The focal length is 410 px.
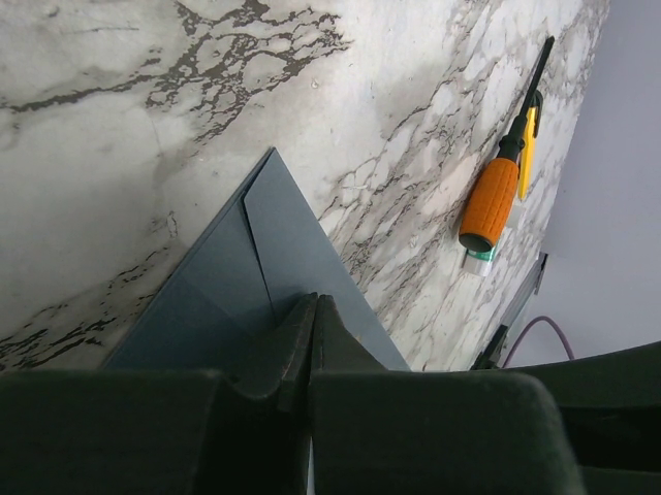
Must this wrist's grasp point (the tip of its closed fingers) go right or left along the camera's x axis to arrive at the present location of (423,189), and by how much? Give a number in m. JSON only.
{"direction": "right", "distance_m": 0.053}

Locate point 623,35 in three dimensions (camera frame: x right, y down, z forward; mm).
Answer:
(375, -281, 519)

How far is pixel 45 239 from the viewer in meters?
0.075

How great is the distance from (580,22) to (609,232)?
37.6 cm

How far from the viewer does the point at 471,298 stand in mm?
381

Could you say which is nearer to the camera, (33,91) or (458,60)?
(33,91)

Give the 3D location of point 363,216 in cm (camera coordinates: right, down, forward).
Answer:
(1.2, -1.5, 16.7)

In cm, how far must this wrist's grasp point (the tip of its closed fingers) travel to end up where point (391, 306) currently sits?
8.5

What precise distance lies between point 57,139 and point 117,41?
2.1 centimetres

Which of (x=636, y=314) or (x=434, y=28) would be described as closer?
(x=434, y=28)

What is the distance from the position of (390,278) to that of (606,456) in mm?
118

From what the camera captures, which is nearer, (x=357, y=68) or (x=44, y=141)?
(x=44, y=141)

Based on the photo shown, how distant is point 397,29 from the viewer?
0.475 ft

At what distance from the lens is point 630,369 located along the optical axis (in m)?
0.110

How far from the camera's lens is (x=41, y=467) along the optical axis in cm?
2.9

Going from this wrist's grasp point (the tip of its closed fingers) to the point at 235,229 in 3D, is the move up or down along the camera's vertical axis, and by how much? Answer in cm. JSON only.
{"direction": "up", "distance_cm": 2.5}

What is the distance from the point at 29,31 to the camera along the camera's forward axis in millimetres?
64

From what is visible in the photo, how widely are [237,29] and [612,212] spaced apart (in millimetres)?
704

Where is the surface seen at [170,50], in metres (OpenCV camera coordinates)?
(-0.034, -0.042, 0.082)

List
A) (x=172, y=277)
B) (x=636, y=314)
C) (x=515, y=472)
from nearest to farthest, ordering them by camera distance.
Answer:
(x=515, y=472) → (x=172, y=277) → (x=636, y=314)

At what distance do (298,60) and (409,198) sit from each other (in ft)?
0.335

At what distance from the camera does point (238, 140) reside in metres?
0.104

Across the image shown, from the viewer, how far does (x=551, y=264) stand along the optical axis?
2.403 feet

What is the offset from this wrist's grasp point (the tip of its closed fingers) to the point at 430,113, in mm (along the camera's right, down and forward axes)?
(51, -83, 38)

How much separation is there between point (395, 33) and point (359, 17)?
0.91 inches

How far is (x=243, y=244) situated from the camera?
0.381 ft

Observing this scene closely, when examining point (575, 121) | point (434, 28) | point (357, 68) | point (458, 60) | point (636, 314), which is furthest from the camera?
point (636, 314)
